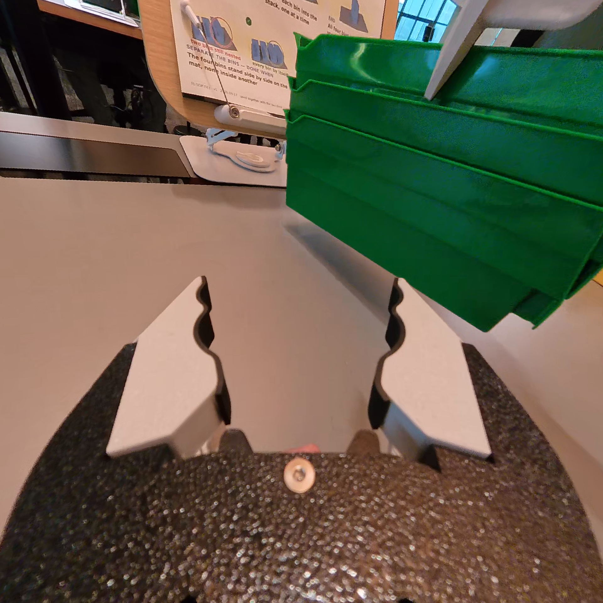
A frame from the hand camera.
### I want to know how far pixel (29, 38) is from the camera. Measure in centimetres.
43.4 centimeters

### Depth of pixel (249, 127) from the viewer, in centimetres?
30.8 centimeters

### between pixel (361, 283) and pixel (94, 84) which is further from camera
pixel (94, 84)

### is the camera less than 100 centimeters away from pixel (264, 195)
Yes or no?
yes

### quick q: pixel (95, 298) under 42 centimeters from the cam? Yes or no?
yes

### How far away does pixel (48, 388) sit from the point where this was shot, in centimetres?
15.5 centimeters

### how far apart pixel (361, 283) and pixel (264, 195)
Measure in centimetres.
21.5 centimeters

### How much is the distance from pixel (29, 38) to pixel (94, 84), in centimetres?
122.9 centimeters

